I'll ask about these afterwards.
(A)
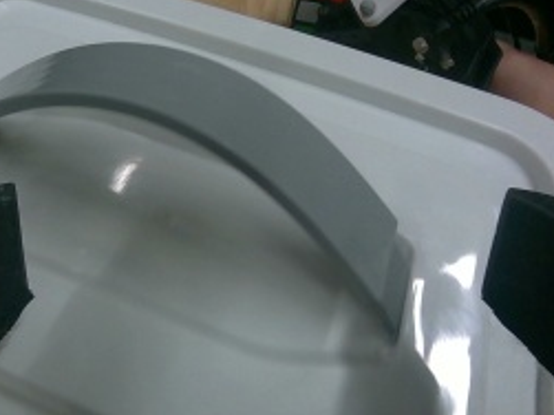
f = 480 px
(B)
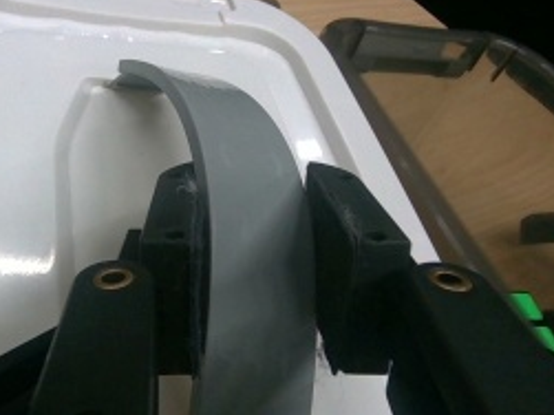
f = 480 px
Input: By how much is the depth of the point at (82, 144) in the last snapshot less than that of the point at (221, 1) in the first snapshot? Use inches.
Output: 9.4 in
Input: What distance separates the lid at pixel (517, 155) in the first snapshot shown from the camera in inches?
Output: 6.7 in
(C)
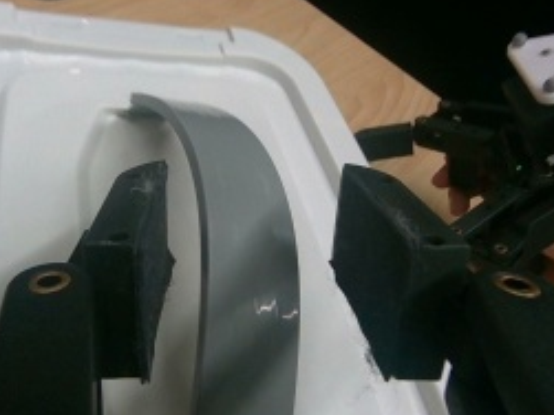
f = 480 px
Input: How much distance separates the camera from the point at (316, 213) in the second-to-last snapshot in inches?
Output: 3.7 in
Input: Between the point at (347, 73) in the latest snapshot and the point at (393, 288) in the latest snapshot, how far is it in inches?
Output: 16.7 in
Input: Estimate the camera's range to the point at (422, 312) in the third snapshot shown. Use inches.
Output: 3.2 in
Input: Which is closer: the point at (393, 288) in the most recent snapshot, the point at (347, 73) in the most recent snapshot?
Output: the point at (393, 288) in the most recent snapshot
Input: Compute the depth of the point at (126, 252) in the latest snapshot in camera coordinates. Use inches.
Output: 2.8 in
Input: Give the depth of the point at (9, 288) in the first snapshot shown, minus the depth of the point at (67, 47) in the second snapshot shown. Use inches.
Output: -3.4 in
